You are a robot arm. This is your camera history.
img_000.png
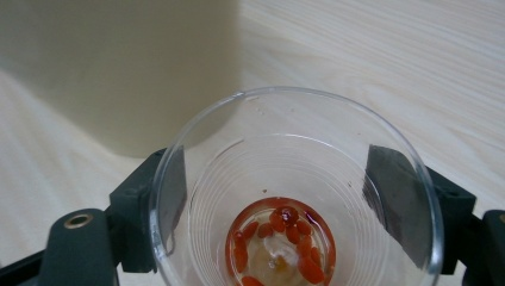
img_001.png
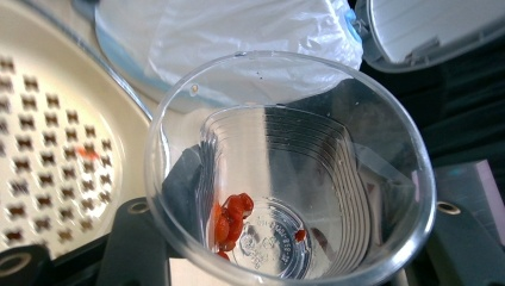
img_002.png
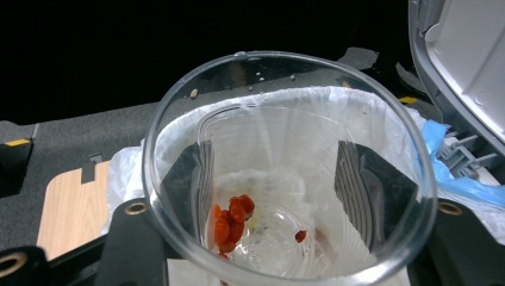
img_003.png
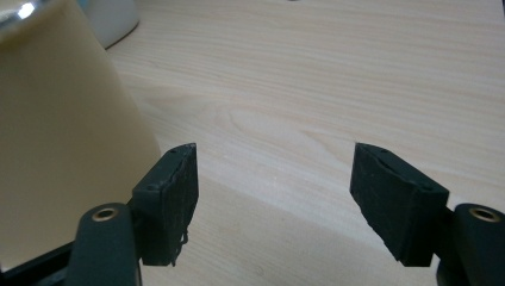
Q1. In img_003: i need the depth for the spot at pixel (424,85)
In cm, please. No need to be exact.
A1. The camera is 23 cm from the spot at pixel (424,85).

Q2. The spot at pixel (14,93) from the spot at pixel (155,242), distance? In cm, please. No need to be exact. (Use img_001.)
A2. roughly 13 cm

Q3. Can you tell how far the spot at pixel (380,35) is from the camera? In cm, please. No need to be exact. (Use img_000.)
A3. The spot at pixel (380,35) sits about 25 cm away.

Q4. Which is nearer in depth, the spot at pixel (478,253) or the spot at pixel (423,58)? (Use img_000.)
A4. The spot at pixel (478,253).

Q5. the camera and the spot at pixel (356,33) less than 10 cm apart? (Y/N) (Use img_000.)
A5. N

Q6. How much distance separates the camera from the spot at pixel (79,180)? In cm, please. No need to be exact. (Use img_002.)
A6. Around 43 cm.

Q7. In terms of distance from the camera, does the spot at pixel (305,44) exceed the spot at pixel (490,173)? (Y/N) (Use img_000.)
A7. Y

